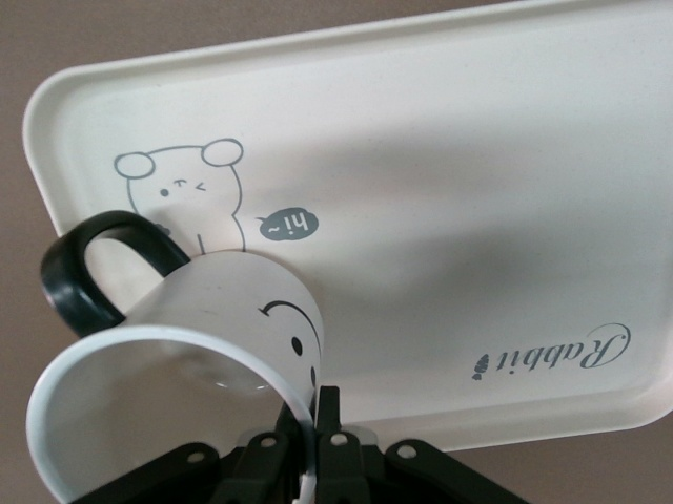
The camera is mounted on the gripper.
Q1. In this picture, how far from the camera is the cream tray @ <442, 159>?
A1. Around 189mm.

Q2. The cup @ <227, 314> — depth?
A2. Around 138mm.

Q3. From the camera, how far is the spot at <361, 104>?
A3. Around 180mm.

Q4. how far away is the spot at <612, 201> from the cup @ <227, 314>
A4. Around 188mm.

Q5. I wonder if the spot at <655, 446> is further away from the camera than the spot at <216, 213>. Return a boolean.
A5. True

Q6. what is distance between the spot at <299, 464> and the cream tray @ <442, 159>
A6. Around 141mm.

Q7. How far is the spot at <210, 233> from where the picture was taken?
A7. Around 199mm.

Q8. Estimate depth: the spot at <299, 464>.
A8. Around 132mm.

